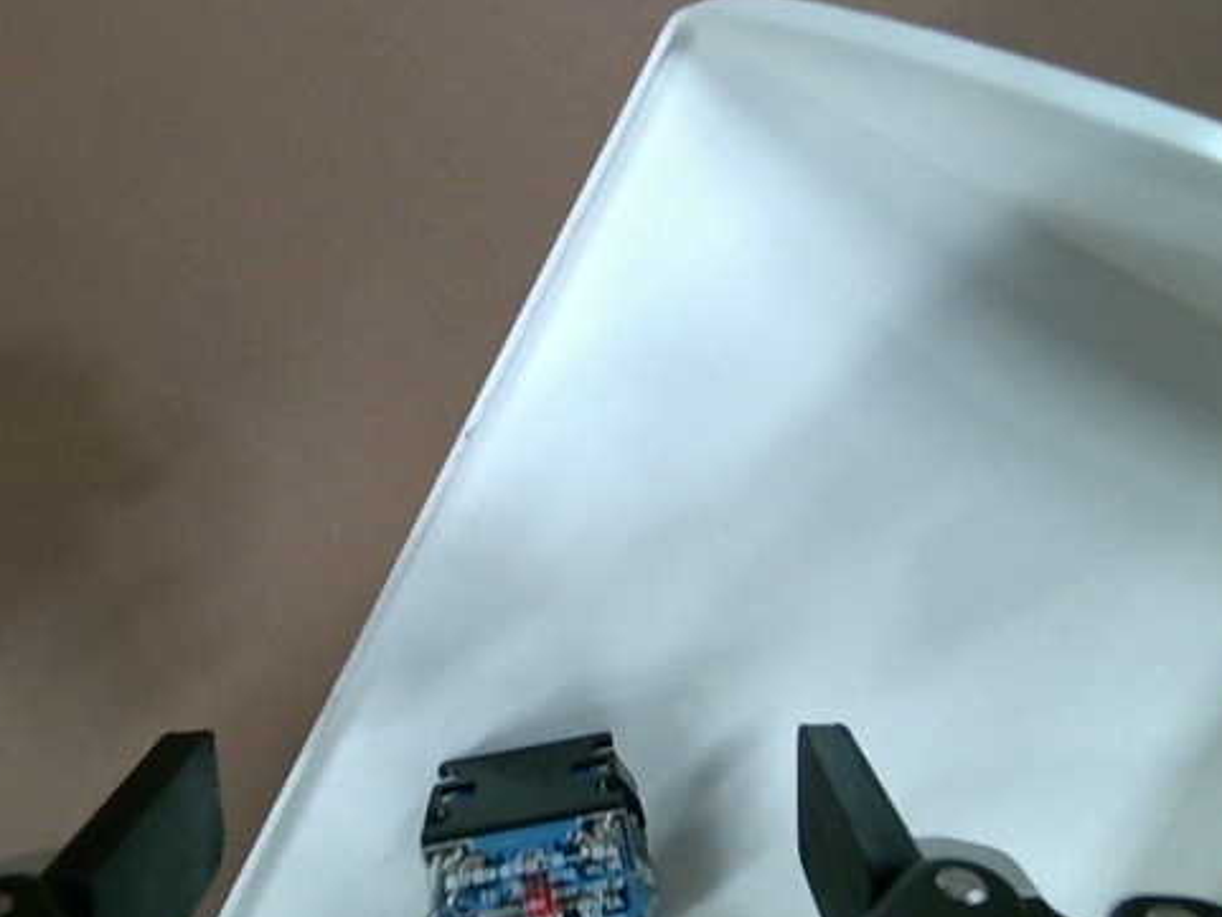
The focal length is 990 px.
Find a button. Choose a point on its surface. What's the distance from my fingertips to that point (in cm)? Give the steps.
Where the fingertips would meet: pixel (507, 742), depth ≈ 16.4 cm
Button: pixel (534, 870), depth ≈ 17.1 cm
Forward = object depth − fingertip depth = 17.1 − 16.4 = 0.7 cm
Right of the fingertips ≈ 0.4 cm
Down from the fingertips ≈ 2.5 cm
Straight-line distance = √(forward² + right² + down²) = √(0.7² + 0.4² + 2.5²) = 2.6 cm
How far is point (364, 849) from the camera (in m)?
0.20
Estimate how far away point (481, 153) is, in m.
0.38
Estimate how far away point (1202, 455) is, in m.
0.20
